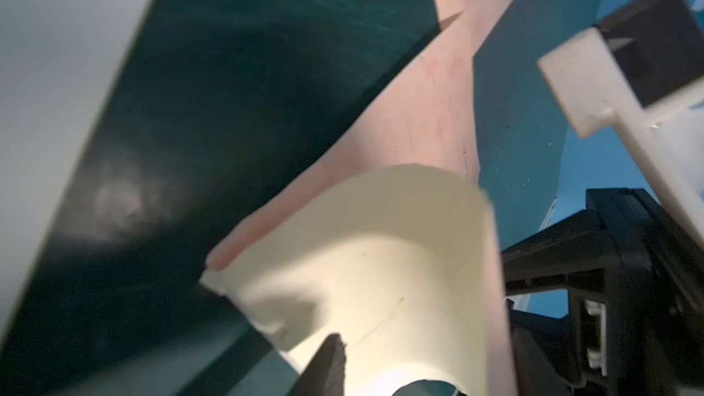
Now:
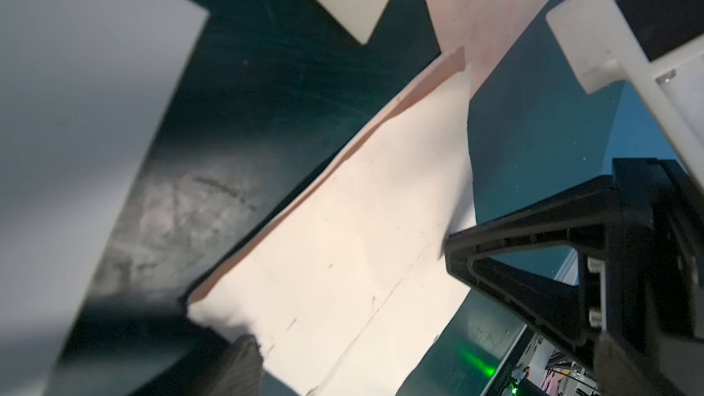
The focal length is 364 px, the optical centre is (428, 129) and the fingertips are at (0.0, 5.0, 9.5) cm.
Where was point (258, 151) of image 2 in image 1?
[250, 109]
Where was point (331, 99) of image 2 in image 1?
[328, 54]
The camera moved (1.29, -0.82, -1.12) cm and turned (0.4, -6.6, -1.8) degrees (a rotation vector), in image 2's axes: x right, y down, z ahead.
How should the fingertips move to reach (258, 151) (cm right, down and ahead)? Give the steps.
Same point in image 1: (250, 109)
Lens distortion: small
Corrected for the turn = (250, 109) rotated by (-0.4, 6.6, 1.8) degrees = (300, 108)
Disparity in y = 108 − 151 = -43 px
Pixels from centre = 108 − 129 = -21 px
Depth = (focal length × move down − pixels from centre × move ahead) / disparity = (364 × (-0.82) − (-21) × (-1.12)) / (-43) = (-298.48 − 23.52) / (-43) = -322 / (-43) = 7.5 cm
Right of the camera = (x − centre x) × depth / focal length = (258 − 428) × 7.5 / 364 = -3.5 cm
Down from the camera = (y − centre y) × depth / focal length = (151 − 129) × 7.5 / 364 = 0.5 cm
From the fingertips = (right, down, depth) − fingertips = (-3.5, 0.5, 7.5) − (0.0, 5.0, 9.5) = (-3.5, -4.5, -2.0) cm
Would closing now pinch that exact spot? no
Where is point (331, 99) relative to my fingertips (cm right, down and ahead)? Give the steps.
Same point in image 1: (328, 54)
Lens distortion: small
Corrected for the turn = (328, 54) rotated by (-0.4, 6.6, 1.8) degrees = (374, 56)
Disparity in x = 374 − 331 = 43 px
Pixels from centre = 374 − 428 = -54 px
Depth = (focal length × move right − pixels from centre × move ahead) / disparity = (364 × 1.29 − (-54) × (-1.12)) / 43 = (469.56 − 60.48) / 43 = 409.08 / 43 = 9.5 cm
Right of the camera = (x − centre x) × depth / focal length = (331 − 428) × 9.5 / 364 = -2.5 cm
Down from the camera = (y − centre y) × depth / focal length = (99 − 129) × 9.5 / 364 = -0.8 cm
From the fingertips = (right, down, depth) − fingertips = (-2.5, -0.8, 9.5) − (0.0, 5.0, 9.5) = (-2.5, -5.8, 0.0) cm
Would closing now pinch that exact spot? no
